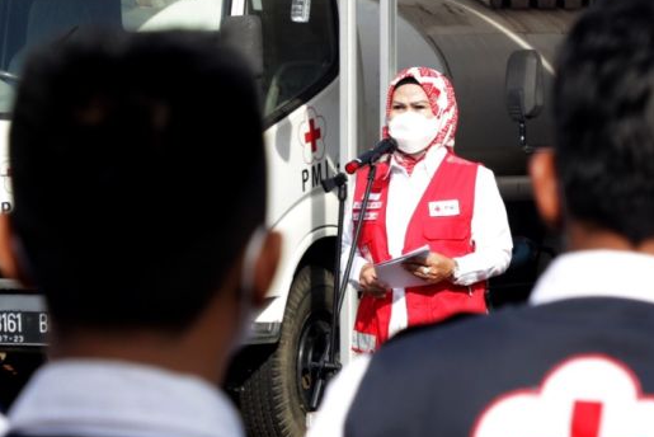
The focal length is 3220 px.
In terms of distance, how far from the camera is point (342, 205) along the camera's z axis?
13.9 metres

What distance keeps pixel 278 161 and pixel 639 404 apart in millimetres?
11542

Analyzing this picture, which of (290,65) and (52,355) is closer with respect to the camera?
(52,355)

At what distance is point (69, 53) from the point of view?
3.00m

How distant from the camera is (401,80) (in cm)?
1279

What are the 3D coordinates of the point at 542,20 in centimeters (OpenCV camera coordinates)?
(157, -143, 2344)

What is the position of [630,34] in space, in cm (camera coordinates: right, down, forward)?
(33, -20, 349)

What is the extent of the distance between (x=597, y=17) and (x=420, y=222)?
8065 mm

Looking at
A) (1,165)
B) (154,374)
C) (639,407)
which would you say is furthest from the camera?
(1,165)

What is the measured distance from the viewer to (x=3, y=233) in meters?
3.34

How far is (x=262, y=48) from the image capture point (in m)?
15.2

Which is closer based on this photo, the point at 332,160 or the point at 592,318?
the point at 592,318

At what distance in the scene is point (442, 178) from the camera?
1171cm

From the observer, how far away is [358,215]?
12.0 m

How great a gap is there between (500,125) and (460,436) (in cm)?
1683

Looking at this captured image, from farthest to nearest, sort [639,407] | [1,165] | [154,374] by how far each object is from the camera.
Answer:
[1,165] > [639,407] > [154,374]

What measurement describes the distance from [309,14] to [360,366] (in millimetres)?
12272

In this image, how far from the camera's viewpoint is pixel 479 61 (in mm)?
20661

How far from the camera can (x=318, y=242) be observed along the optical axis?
52.0 feet

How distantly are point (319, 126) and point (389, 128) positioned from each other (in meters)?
3.16

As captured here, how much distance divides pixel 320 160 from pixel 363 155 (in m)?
3.50

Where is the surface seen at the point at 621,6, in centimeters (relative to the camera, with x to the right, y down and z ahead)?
(33, -23, 357)

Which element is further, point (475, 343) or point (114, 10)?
point (114, 10)
